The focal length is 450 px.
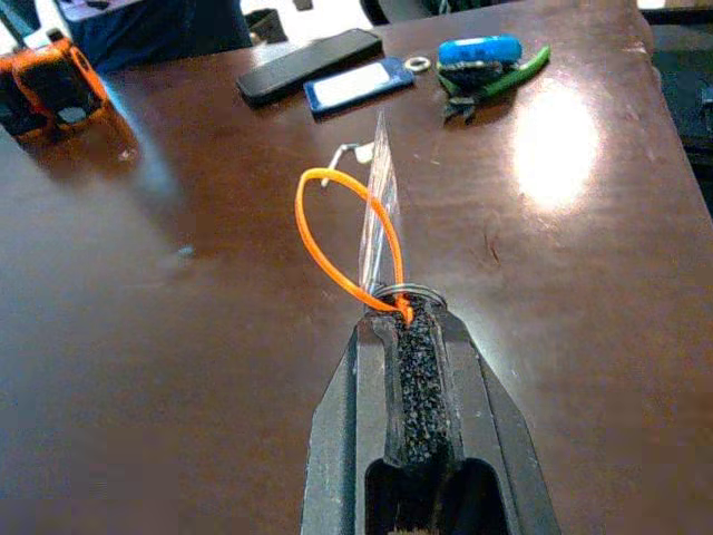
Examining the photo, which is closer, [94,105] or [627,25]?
[627,25]

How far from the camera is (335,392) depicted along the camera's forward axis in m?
0.07

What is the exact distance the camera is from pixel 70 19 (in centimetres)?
70.9

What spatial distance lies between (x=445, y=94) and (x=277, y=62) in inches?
9.28

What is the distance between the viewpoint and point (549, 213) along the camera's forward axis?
22.3 cm

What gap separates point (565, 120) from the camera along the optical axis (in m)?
0.28

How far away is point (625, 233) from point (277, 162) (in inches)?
9.67

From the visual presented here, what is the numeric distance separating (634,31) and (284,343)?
0.36m

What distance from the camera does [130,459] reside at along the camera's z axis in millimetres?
184

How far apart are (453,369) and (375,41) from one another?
1.493ft

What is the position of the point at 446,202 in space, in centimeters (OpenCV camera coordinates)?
(5.4, -3.5, 25.1)

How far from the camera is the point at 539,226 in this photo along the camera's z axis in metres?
0.22

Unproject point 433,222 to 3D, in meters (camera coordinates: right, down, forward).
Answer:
(0.045, -0.022, 0.241)

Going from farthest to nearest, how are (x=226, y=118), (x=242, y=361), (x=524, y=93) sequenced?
(x=226, y=118), (x=524, y=93), (x=242, y=361)

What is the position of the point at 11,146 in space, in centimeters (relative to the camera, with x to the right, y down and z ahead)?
(-47.7, -16.3, 60.8)

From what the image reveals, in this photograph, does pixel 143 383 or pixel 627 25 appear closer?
pixel 143 383

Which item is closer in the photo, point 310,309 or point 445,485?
point 445,485

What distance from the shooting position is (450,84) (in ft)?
1.14

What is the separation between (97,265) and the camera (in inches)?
12.20

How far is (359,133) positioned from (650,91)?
0.20 m

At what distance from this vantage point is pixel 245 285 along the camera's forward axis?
0.25m

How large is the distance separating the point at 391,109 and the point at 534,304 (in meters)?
0.22

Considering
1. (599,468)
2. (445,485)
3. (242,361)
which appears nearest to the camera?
(445,485)
